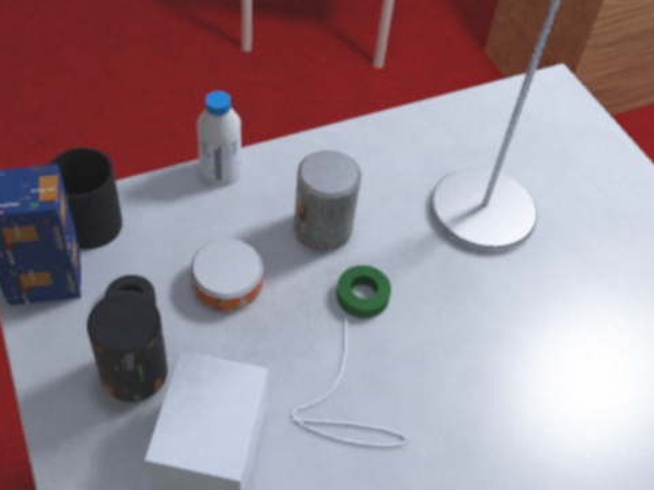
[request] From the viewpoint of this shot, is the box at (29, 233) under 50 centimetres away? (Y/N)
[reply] N
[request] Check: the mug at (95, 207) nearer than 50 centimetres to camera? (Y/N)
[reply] N
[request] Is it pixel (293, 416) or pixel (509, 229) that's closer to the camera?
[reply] pixel (293, 416)
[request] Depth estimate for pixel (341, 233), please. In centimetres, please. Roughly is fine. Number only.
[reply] 102
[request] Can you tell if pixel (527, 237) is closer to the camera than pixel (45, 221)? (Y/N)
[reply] N
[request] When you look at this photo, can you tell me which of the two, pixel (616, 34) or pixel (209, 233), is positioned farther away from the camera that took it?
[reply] pixel (616, 34)
